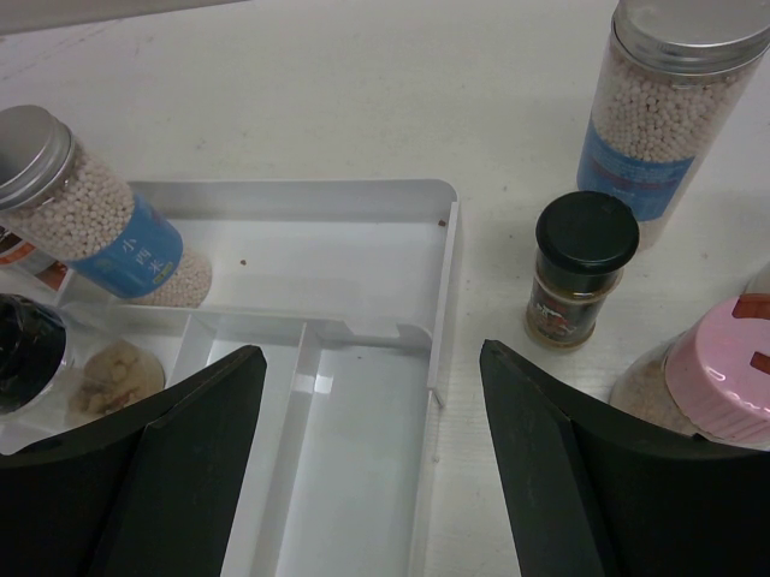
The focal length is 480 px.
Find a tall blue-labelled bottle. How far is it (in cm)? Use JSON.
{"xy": [656, 108], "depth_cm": 19.9}
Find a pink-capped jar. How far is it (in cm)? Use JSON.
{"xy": [728, 367], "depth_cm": 15.9}
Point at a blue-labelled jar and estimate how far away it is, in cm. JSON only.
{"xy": [102, 221], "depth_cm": 25.5}
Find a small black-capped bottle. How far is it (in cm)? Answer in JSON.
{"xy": [580, 271], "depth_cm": 19.1}
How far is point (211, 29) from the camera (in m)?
0.506
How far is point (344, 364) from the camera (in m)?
0.298
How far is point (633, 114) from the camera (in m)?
0.207
